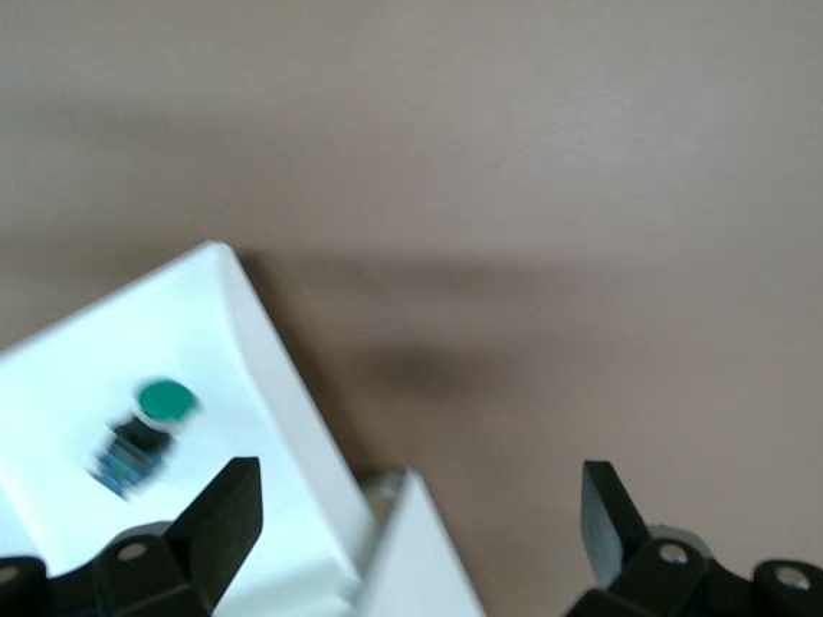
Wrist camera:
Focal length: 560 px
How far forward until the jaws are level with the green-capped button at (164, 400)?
21.3 cm
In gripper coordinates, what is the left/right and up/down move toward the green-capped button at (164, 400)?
left by 19.3 cm and down by 5.2 cm
